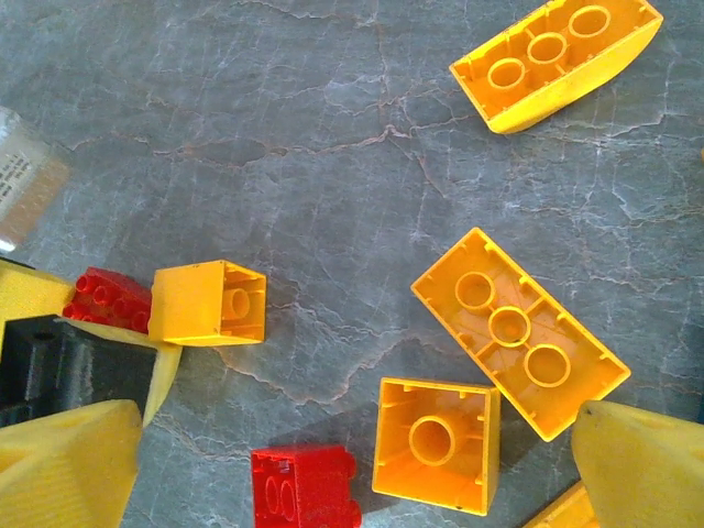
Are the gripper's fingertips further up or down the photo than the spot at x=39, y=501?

up

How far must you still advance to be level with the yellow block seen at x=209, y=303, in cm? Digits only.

8.0

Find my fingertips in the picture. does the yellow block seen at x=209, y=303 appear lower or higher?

higher

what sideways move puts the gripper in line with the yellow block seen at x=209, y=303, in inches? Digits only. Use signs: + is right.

-2.4

